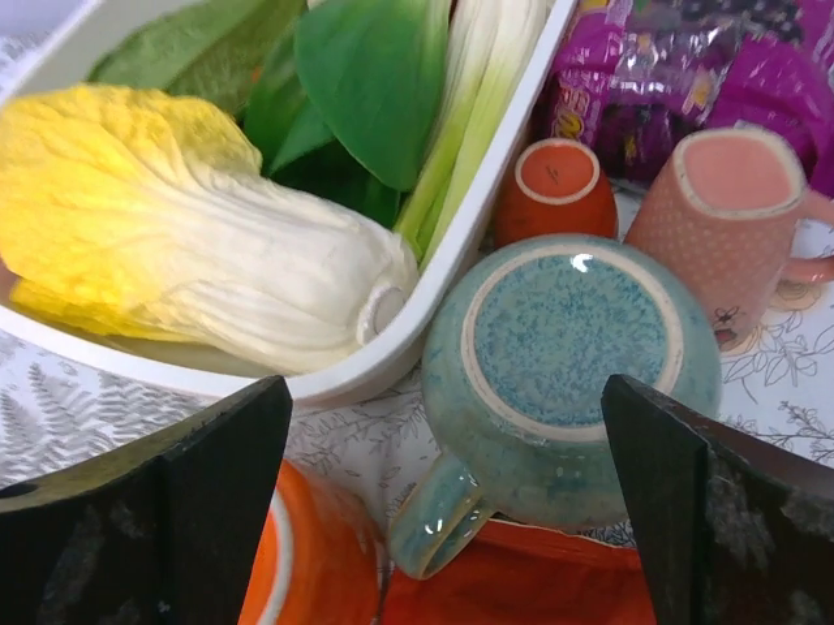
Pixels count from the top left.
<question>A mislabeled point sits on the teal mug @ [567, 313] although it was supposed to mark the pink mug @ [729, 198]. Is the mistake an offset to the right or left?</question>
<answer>Left.</answer>
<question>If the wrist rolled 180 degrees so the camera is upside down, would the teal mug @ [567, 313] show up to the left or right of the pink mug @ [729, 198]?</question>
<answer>Right.</answer>
